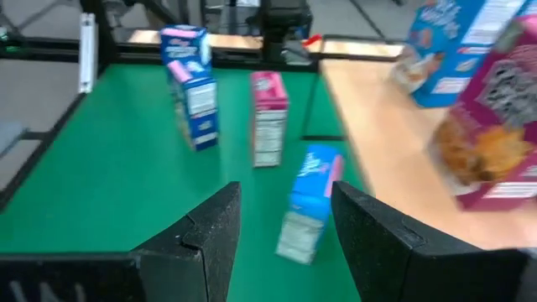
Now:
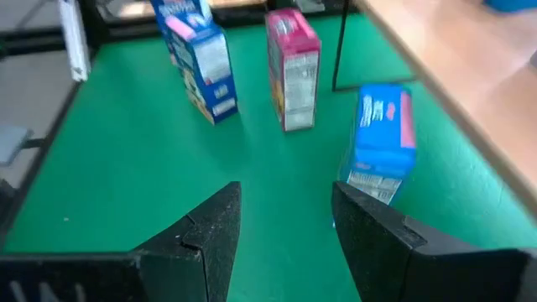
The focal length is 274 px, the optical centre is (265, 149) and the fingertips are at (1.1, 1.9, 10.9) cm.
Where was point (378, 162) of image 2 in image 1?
[307, 205]
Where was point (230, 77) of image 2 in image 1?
[214, 114]
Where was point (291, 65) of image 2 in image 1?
[263, 115]
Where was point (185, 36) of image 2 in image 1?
[182, 80]
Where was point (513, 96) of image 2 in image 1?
[407, 173]
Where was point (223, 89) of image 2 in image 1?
[207, 123]
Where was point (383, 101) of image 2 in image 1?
[320, 159]
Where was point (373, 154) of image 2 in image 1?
[304, 199]
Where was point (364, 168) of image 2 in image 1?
[296, 209]
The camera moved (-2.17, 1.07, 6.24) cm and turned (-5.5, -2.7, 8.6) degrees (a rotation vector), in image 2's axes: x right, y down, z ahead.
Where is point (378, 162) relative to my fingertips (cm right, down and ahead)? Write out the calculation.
Same point in image 1: (307, 205)
Lens distortion: small
With the camera's turn undone = (307, 205) rotated by (5.5, 2.7, -8.6) degrees = (326, 171)
Disparity in x = 326 - 378 = -52 px
Pixels from centre = 326 - 265 = 61 px
Depth = (focal length * move right - pixels from centre * move ahead) / disparity = (274 * (-2.17) - 61 * 6.24) / (-52) = (-594.58 - 380.64) / (-52) = -975.22 / (-52) = 18.8 cm
Right of the camera = (x - centre x) * depth / focal length = (378 - 265) * 18.8 / 274 = 7.8 cm
Down from the camera = (y - centre y) * depth / focal length = (162 - 149) * 18.8 / 274 = 0.9 cm
From the fingertips = (right, down, depth) - fingertips = (7.8, 0.9, 18.8) - (1.1, 1.9, 10.9) = (6.7, -1.0, 7.9) cm
Is that point where the fingertips would close? no
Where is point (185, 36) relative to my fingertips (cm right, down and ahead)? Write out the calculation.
Same point in image 1: (182, 80)
Lens distortion: small
With the camera's turn undone = (182, 80) rotated by (5.5, 2.7, -8.6) degrees = (182, 65)
Disparity in y = 65 - 36 = 29 px
Pixels from centre = 65 - 149 = -84 px
Depth = (focal length * move down - pixels from centre * move ahead) / disparity = (274 * 1.07 - (-84) * 6.24) / 29 = (293.18 - (-524.16)) / 29 = 817.34 / 29 = 28.2 cm
Right of the camera ≈ -8.4 cm
Down from the camera ≈ -11.7 cm
From the fingertips = (right, down, depth) - fingertips = (-8.4, -11.7, 28.2) - (1.1, 1.9, 10.9) = (-9.5, -13.6, 17.3) cm
Is that point where the fingertips would close? no
